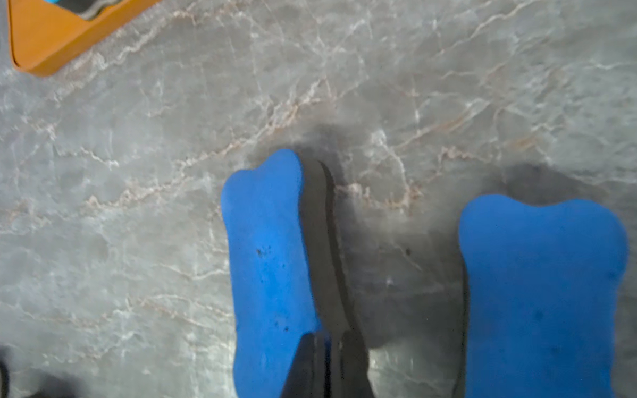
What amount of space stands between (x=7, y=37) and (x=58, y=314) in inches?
6.57

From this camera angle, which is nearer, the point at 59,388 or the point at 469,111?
the point at 469,111

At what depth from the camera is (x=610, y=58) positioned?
10.0 centimetres

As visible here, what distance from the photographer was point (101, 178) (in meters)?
0.181

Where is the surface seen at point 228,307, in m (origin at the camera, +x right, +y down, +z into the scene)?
(-0.036, 0.039, 0.150)

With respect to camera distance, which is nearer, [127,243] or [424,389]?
[424,389]

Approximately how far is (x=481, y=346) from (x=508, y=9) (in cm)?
9.5

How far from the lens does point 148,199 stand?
0.552 feet

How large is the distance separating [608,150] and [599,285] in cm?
3.8

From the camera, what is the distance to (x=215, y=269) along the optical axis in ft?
0.501

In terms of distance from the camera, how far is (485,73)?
0.370 feet

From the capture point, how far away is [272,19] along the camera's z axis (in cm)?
14.4

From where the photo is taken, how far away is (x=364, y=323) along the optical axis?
128mm

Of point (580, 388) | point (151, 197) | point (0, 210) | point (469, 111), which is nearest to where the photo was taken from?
point (580, 388)

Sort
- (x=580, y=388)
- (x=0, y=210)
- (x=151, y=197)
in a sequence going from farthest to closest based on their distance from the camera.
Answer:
(x=0, y=210) > (x=151, y=197) > (x=580, y=388)

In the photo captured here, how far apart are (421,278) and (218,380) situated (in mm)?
90

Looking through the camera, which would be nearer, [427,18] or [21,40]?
[427,18]

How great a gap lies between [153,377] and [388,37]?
0.163 metres

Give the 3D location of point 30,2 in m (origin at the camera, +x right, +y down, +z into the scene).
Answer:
(-0.166, -0.106, 0.196)

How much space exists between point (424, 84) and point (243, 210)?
0.074m

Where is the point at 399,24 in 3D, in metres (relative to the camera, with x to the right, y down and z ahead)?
(0.029, -0.059, 0.124)

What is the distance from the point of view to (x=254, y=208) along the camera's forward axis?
0.120m

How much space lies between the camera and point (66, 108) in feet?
0.636
